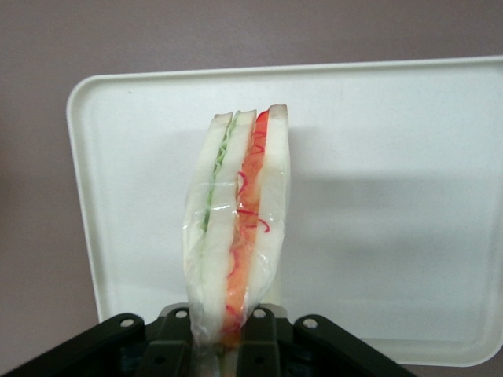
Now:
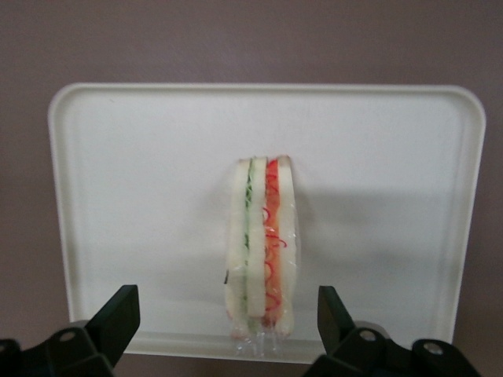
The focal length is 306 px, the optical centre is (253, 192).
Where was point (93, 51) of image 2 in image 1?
[108, 40]
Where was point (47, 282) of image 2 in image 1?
[74, 283]
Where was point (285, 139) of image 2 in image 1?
[317, 124]
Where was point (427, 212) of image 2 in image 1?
[475, 197]
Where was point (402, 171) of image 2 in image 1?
[447, 154]
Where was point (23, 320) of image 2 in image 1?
[52, 321]
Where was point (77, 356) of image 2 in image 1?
on the gripper
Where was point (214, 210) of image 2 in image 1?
hidden
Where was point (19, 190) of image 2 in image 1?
[40, 190]
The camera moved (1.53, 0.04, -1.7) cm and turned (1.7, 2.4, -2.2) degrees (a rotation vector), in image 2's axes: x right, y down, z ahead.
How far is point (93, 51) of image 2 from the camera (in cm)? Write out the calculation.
In image 1: (108, 40)
Lens distortion: small
Without the rotation = (108, 40) rotated by (-1.7, -2.4, 2.2) degrees = (100, 42)
Parallax in y = 42 - 51 = -9 px, too small to triangulate
Depth by eye ≈ 27.1 cm
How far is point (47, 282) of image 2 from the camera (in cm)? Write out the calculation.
In image 1: (74, 283)
Lens distortion: small
Without the rotation = (74, 283) rotated by (-1.7, -2.4, 2.2) degrees = (51, 288)
Parallax in y = 288 - 282 = 6 px, too small to triangulate
Depth by eye ≈ 31.7 cm
